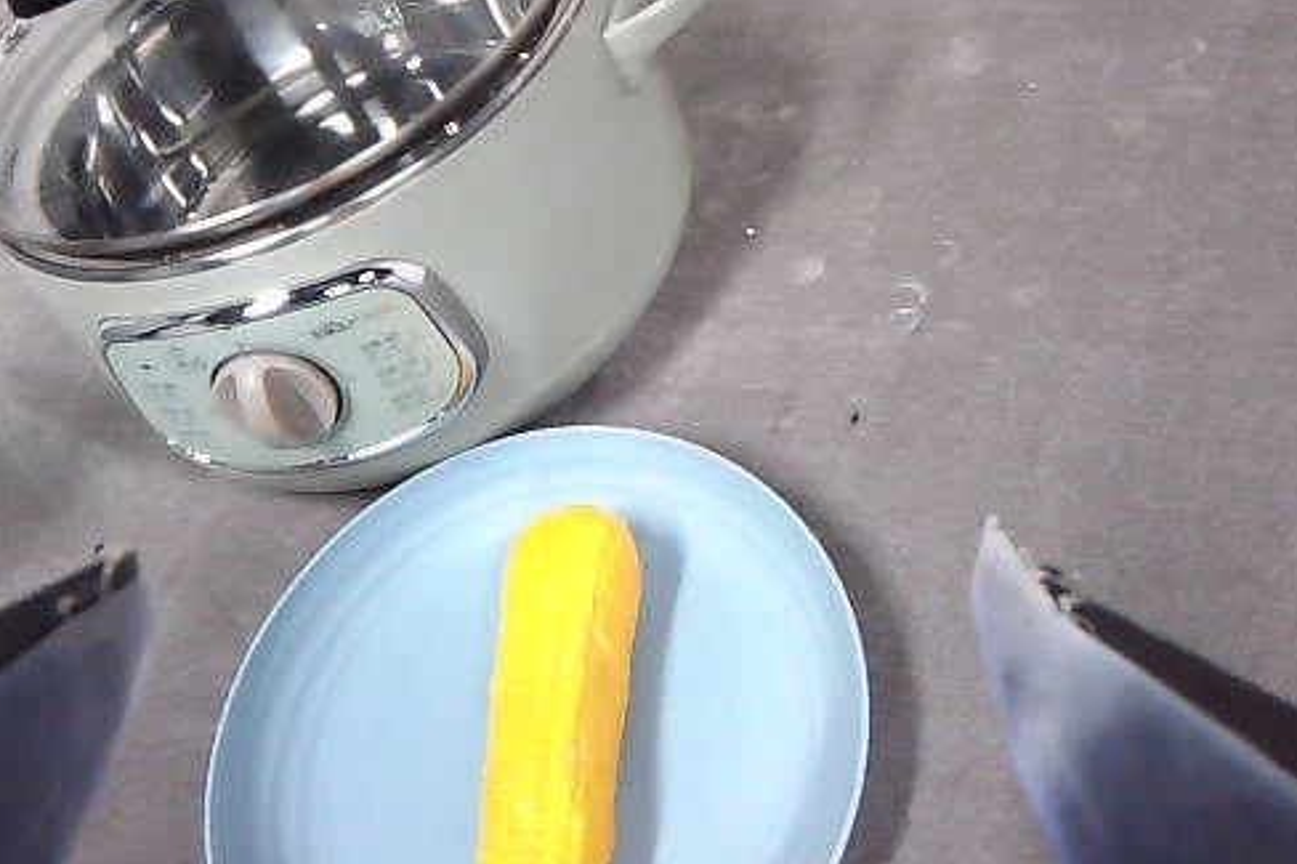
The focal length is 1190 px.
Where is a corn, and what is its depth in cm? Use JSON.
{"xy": [570, 583], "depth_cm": 35.3}
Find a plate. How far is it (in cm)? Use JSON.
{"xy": [346, 761], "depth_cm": 37.9}
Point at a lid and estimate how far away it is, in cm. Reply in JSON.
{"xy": [139, 123], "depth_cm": 49.0}
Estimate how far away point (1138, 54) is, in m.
0.47
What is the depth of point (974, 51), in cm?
50.6
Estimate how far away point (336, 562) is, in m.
0.41
